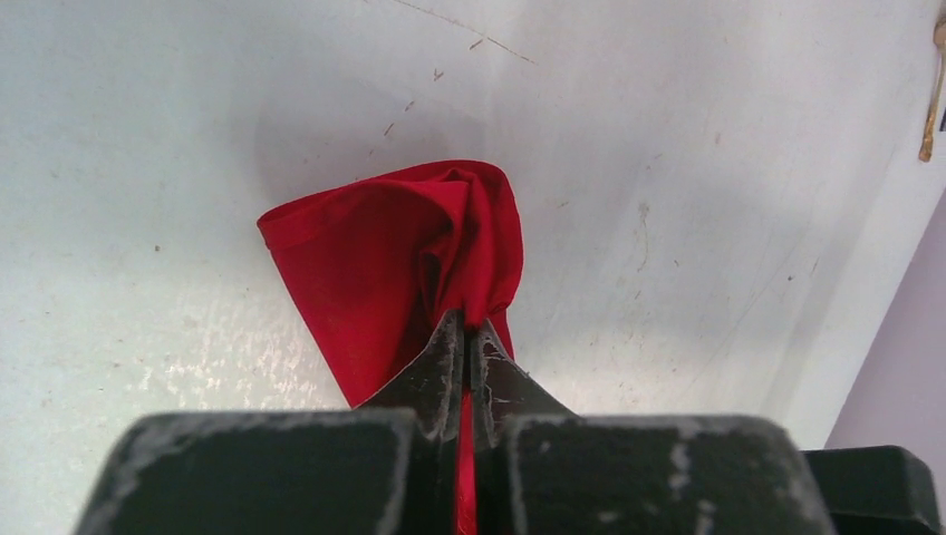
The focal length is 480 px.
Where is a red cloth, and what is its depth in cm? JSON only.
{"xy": [395, 247], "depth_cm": 16.1}
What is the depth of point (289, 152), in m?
0.15
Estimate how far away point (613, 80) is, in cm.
21.9
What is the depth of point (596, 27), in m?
0.20
